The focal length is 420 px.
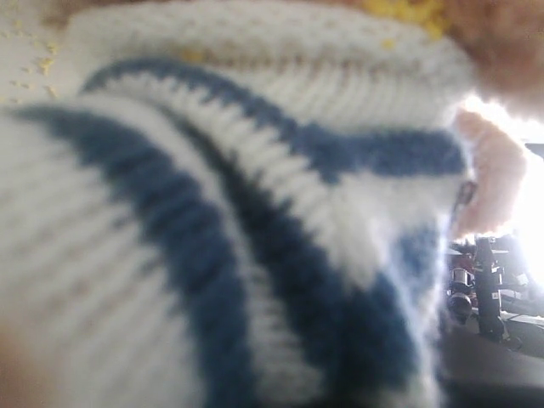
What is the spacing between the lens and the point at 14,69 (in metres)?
0.172

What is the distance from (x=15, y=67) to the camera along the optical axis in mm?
173

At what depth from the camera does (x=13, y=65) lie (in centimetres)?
17.2

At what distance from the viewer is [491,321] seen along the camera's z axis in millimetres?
1320
